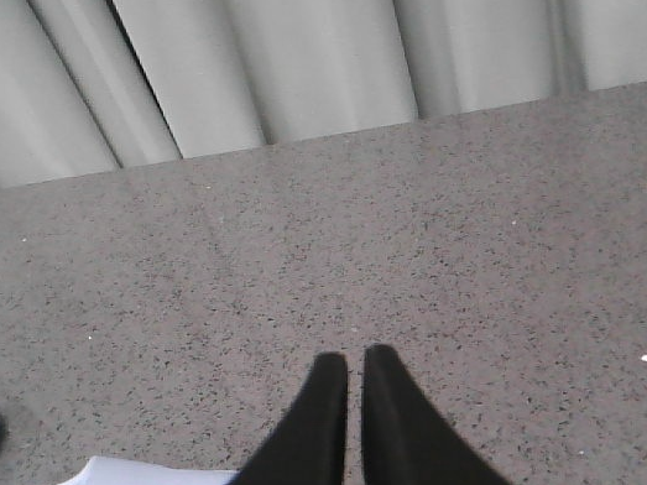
lens-to-spot at column 66, row 157 distance ... 69.7 centimeters
greater camera distance (the spot at column 276, row 115, the spot at column 583, row 323) ... the spot at column 276, row 115
estimated depth of the spot at column 213, row 198 ... 58.5 centimeters
real distance the spot at column 69, row 31 to the spot at column 541, row 227 ... 49.1 centimeters
camera range to the spot at column 354, row 162 ... 57.6 centimeters
